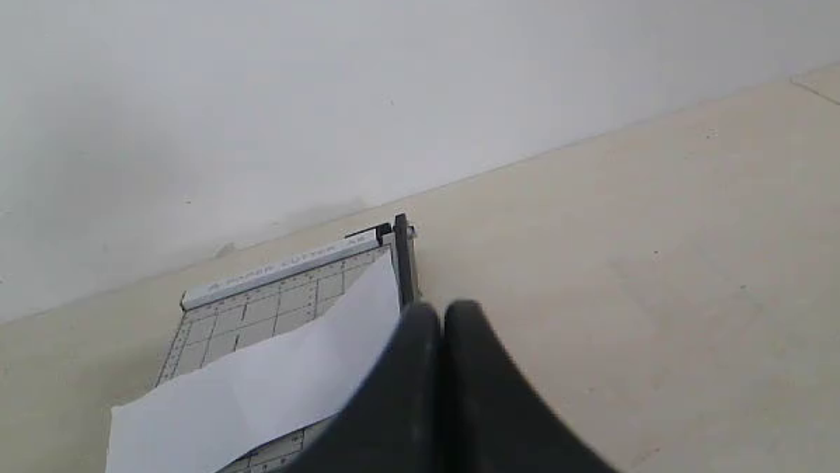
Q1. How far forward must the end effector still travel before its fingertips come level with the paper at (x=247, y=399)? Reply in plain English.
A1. Something like 25.3 cm.

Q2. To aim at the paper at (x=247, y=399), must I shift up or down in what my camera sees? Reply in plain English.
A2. Go down to aim at the paper at (x=247, y=399).

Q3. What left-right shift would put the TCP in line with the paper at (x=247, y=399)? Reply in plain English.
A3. Roughly 11.6 cm to the left for the paper at (x=247, y=399).

